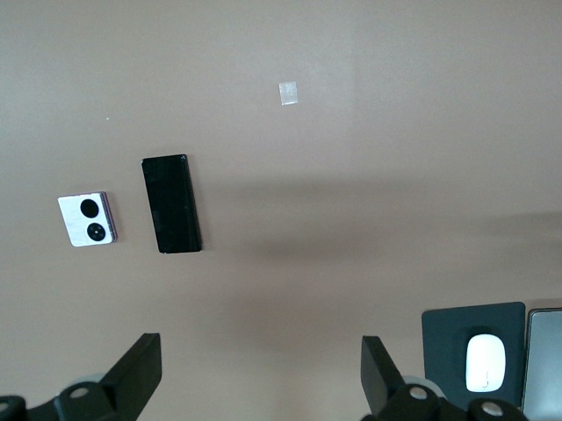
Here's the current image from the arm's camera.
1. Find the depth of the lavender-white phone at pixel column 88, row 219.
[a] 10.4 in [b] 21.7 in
b
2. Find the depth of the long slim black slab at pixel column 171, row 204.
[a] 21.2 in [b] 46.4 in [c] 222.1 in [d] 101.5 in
a
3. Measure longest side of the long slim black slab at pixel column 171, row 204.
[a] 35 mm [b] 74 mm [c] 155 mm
c
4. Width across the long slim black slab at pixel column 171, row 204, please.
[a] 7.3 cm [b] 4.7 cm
a
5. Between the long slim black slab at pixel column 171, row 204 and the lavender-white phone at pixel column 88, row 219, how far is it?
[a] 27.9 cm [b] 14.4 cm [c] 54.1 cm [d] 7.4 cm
b
